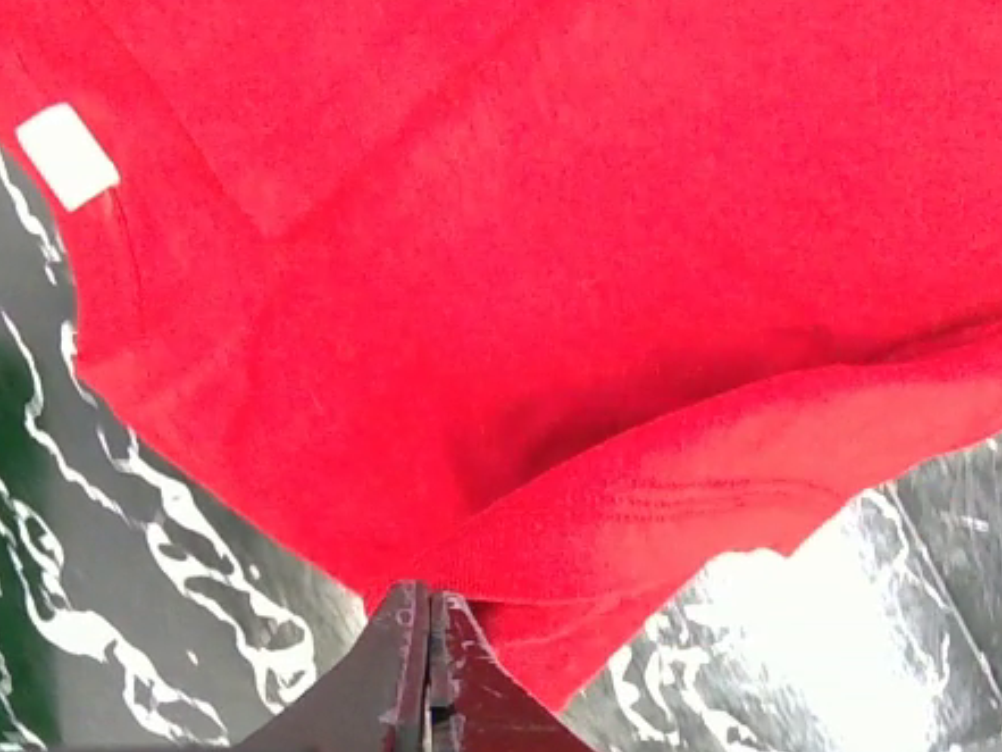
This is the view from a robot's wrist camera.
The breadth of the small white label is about 1 inch.
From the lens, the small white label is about 11 inches away.
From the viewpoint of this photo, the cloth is 10 inches away.
